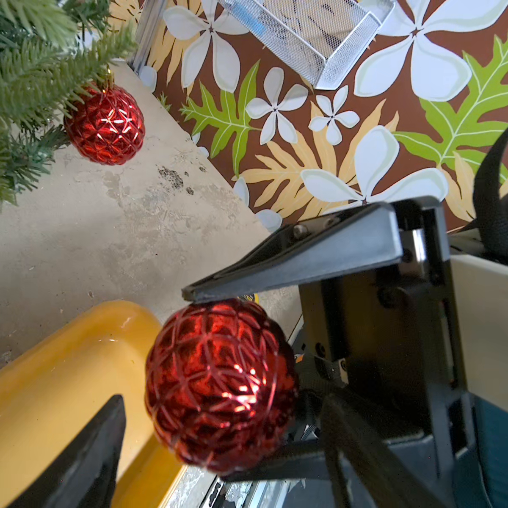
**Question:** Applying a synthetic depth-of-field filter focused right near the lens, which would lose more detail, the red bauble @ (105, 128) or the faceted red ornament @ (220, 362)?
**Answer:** the red bauble

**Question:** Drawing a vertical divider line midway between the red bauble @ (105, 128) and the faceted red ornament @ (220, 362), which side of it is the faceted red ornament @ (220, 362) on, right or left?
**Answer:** right

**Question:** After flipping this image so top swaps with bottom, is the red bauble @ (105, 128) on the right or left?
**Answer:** left

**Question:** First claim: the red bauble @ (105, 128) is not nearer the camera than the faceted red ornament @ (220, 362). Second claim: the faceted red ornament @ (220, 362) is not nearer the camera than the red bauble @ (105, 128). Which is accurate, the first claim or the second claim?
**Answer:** the first claim

